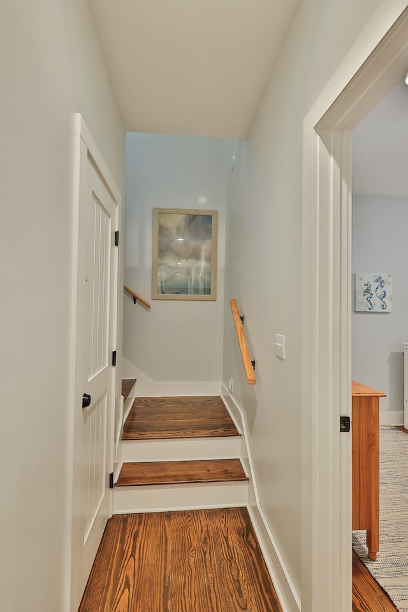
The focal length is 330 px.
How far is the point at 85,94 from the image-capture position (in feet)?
4.53

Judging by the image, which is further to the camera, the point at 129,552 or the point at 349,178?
the point at 129,552

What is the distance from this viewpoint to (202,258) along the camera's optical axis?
374cm

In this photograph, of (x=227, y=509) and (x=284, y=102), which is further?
(x=227, y=509)

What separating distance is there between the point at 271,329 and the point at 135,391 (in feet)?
7.57

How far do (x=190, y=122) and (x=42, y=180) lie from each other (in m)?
1.69

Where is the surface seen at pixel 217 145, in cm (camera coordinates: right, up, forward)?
(15, 183, 377)

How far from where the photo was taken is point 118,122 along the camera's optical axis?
2.18 m

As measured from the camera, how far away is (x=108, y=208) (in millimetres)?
1934

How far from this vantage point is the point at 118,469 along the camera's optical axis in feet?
7.33

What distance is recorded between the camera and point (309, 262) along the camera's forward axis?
125cm

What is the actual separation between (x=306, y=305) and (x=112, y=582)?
5.22 feet

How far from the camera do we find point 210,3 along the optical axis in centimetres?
138

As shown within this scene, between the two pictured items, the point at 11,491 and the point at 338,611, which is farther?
the point at 338,611

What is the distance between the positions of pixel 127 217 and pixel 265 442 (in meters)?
2.78

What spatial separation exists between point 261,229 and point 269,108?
66 centimetres

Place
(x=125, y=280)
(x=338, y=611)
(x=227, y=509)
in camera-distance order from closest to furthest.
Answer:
(x=338, y=611) < (x=227, y=509) < (x=125, y=280)

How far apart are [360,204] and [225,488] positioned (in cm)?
336

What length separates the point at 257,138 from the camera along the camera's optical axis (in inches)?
83.5

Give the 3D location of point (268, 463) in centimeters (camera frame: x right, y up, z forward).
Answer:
(35, -86, 180)

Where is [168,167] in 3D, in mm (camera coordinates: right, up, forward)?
(-396, 1553, 3707)

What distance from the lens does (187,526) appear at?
1987 mm

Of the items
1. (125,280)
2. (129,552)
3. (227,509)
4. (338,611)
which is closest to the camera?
(338,611)
